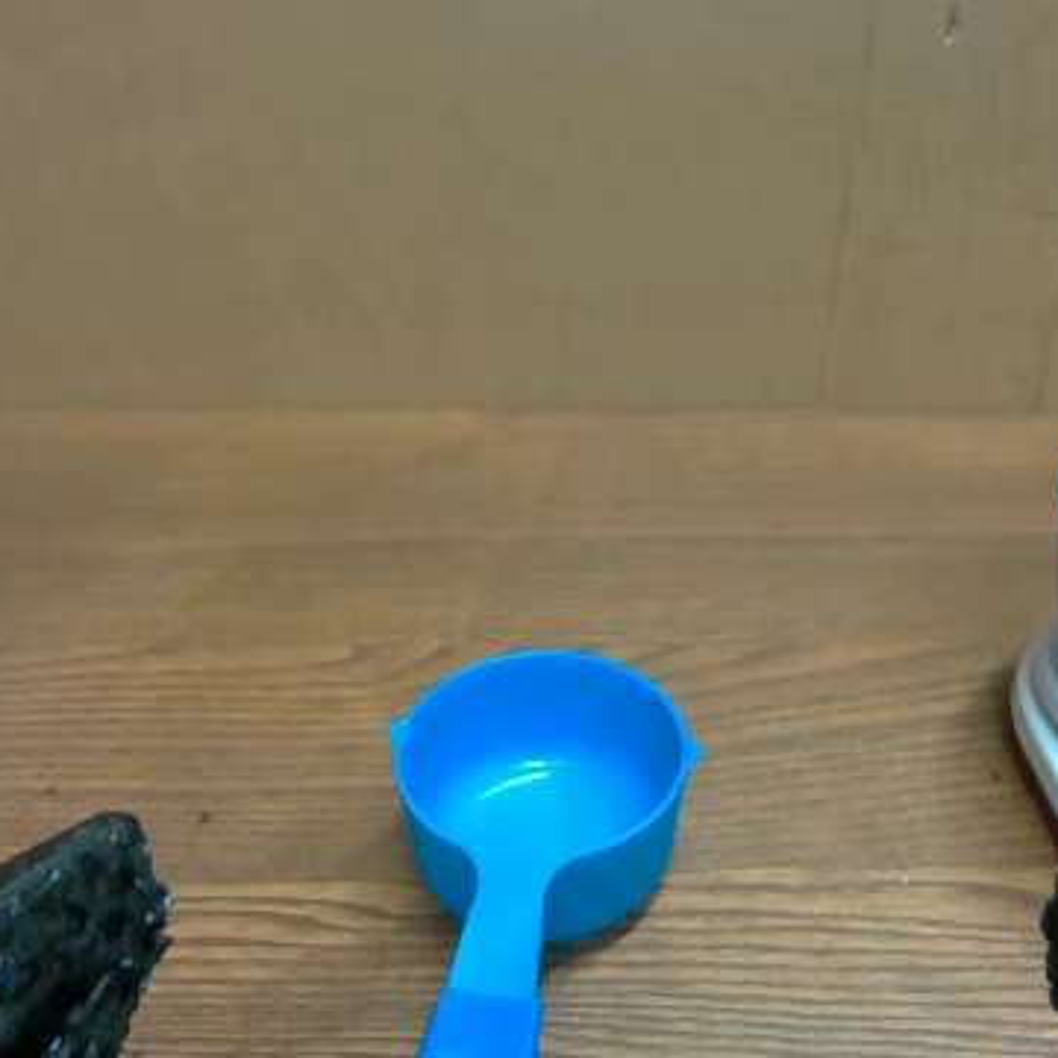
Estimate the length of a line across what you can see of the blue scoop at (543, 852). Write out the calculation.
Physical size ≈ 7.3 cm
Endpoints: (417, 865), (674, 839)
Apparent size = √((674 − 417)² + (865 − 839)²) = 258 px
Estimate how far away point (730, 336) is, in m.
0.606
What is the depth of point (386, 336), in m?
0.599
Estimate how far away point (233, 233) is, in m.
0.566
